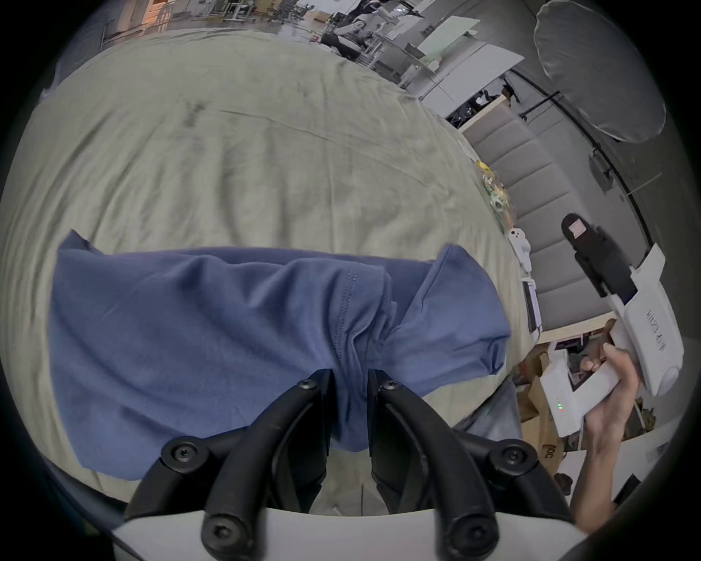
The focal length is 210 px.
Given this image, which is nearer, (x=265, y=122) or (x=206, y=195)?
(x=206, y=195)

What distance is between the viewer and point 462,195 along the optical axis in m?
0.412

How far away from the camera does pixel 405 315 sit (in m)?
0.167

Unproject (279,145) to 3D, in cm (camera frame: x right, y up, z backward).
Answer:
(-7.3, 14.0, -17.7)

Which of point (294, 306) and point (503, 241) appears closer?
point (294, 306)

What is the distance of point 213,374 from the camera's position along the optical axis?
95 mm

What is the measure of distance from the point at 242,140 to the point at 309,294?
0.553ft

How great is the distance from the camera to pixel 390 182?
256 millimetres

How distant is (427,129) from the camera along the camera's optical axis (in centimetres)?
49.2

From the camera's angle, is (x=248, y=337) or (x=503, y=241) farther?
(x=503, y=241)

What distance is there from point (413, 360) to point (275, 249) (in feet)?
0.454

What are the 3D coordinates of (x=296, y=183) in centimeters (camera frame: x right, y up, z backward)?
(-5.0, 8.9, -17.3)

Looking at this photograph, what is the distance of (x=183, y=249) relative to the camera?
0.110 metres

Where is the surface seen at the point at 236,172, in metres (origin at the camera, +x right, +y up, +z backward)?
(-0.097, 0.092, -0.144)

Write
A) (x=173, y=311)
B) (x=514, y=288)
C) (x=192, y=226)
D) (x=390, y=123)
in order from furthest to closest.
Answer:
(x=514, y=288) > (x=390, y=123) > (x=192, y=226) > (x=173, y=311)

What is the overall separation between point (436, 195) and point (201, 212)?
0.343 meters

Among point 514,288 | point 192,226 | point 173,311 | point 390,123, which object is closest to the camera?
point 173,311

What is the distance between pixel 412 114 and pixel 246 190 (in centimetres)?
62.4

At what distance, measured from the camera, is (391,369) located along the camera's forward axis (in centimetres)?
15.2

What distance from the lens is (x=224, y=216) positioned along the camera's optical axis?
0.430 ft

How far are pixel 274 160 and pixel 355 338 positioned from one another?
174mm

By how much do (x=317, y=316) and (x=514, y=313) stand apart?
499mm

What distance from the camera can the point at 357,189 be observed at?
0.214 meters
